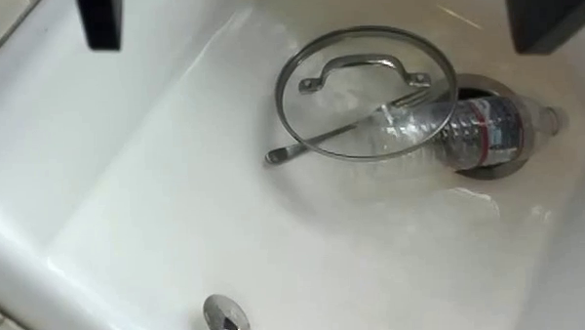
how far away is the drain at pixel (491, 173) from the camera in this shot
Maybe 444 millimetres.
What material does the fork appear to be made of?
The fork appears to be made of metal.
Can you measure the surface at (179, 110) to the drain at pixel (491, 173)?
The distance is about 186 millimetres.
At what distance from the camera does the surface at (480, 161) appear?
The camera is 436 millimetres from the surface at (480, 161).
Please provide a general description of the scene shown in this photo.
The photo looks down into a white sink basin that holds a round glass lid with a looped handle, a fork, and a clear bottle with a label. The bottle lies partly across the drain opening, and the lid rests over part of the fork and the bottle. Two dark gripper fingers are visible at the upper edge of the view.
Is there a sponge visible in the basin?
No, there is no sponge visible in the basin.
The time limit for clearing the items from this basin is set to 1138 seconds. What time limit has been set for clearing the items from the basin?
The time limit has been set to 1138 seconds.
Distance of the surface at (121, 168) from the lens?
The depth is 404 millimetres.
